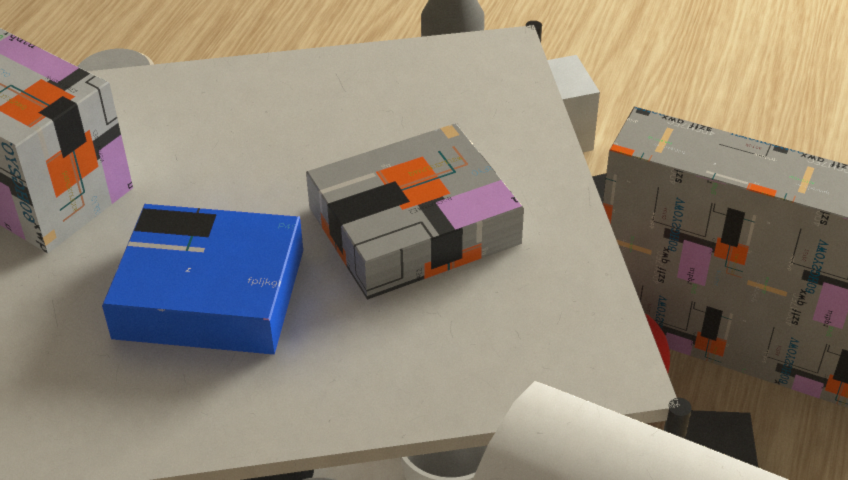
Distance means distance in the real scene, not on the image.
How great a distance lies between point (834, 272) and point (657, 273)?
0.446 ft

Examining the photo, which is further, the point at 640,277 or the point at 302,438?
the point at 640,277

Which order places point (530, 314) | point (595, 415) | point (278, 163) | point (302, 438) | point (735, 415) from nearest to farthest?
point (595, 415) < point (302, 438) < point (530, 314) < point (278, 163) < point (735, 415)

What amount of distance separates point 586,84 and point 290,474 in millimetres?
475

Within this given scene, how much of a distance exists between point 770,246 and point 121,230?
1.559ft

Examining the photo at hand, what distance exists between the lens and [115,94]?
772 millimetres

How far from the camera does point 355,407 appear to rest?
1.975ft

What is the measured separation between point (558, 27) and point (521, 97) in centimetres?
61.8

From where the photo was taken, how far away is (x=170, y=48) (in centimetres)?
134.3

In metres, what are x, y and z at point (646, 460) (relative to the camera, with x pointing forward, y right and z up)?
(0.378, 0.065, -0.065)

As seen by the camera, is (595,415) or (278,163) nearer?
(595,415)

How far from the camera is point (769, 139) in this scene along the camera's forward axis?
1229 mm

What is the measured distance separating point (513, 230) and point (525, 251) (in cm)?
1.5

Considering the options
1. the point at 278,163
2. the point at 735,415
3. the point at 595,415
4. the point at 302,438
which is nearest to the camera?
the point at 595,415

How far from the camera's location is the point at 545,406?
395 millimetres

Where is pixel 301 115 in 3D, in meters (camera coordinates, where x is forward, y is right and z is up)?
(0.756, -0.072, 0.073)

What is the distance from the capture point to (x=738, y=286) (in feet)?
3.167

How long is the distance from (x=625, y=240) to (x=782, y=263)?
11.9 centimetres

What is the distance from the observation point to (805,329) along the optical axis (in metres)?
0.964

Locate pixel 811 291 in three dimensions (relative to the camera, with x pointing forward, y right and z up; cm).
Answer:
(93.7, 28.2, -3.8)

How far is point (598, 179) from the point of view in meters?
1.139

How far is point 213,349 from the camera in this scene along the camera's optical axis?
2.061 ft
